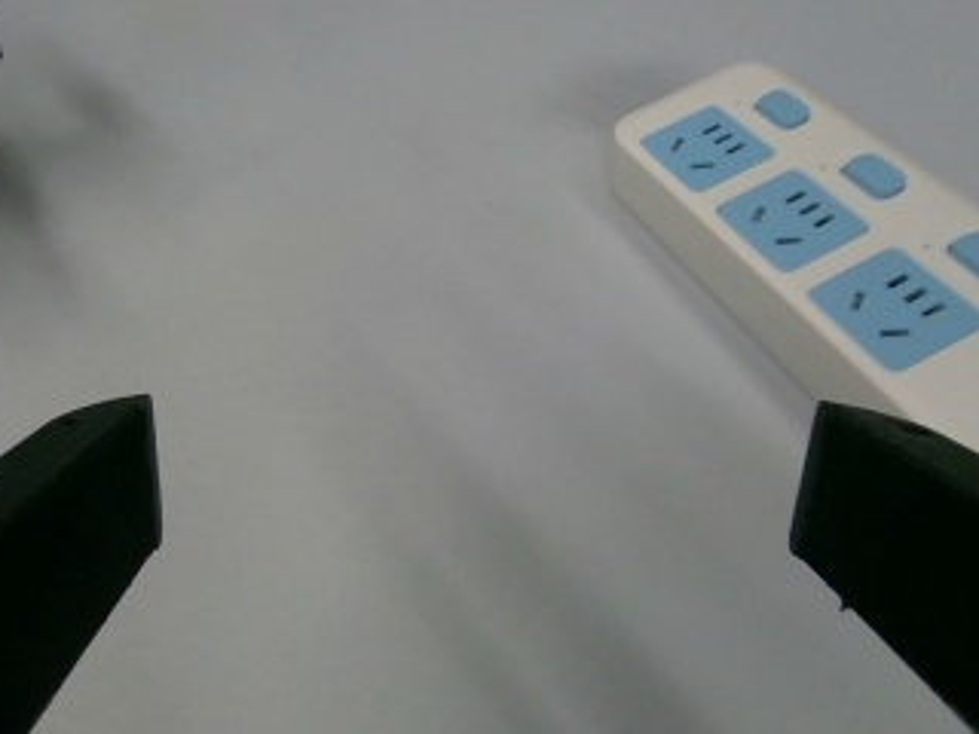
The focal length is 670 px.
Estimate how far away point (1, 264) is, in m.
0.322
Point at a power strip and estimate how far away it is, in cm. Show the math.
Pixel: (836, 261)
Endpoints: (781, 364), (915, 167)
Size in the image = √((915 − 781)² + (364 − 167)²) = 238 px
True size ≈ 7.9 cm
Depth = focal length × true size ÷ size in the image = 670 × 7.9 ÷ 238 = 22.2 cm
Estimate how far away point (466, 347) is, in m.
0.247
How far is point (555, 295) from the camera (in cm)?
25.1
